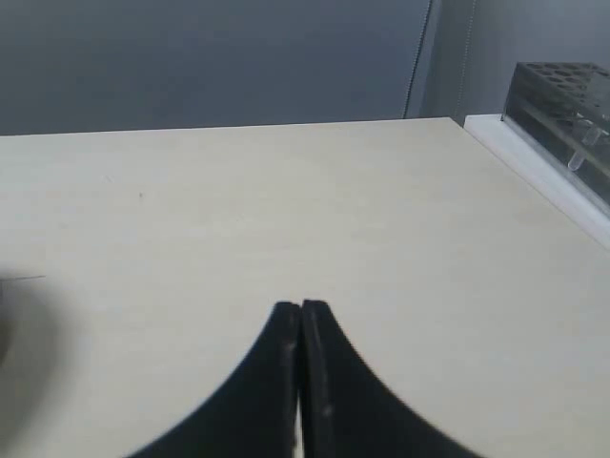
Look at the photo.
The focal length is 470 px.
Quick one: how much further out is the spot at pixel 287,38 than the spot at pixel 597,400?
Approximately 23.1 inches.
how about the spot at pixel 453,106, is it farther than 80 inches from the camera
no
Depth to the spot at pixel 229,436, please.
Depth: 2.5 inches.
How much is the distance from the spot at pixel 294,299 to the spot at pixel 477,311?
Close to 5.9 inches.
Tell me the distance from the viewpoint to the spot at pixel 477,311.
Close to 15.1 inches.
